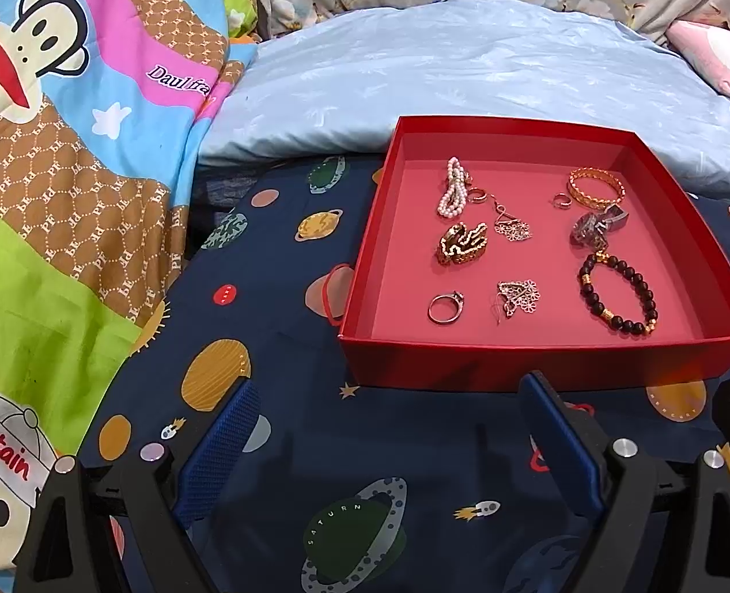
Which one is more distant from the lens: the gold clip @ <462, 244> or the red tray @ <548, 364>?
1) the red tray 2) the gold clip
2

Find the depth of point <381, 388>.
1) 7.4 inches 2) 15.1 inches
1

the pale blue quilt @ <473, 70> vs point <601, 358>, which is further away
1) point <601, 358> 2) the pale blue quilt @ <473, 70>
2

